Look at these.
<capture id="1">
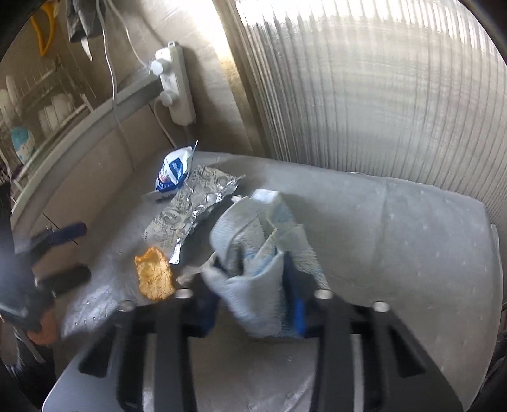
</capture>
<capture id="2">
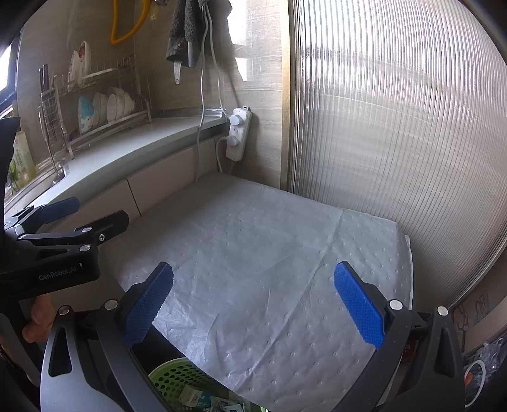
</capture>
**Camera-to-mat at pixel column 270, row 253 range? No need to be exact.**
32 centimetres

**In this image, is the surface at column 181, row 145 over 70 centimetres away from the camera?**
No

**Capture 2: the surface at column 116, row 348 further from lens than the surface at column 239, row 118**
No

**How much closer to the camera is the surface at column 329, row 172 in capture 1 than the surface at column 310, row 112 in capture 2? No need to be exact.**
22 centimetres

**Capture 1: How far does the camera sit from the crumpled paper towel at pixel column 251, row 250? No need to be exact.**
10 centimetres

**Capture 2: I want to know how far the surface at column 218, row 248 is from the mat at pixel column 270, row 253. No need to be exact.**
9 centimetres

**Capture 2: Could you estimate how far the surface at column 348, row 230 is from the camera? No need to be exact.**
36 centimetres

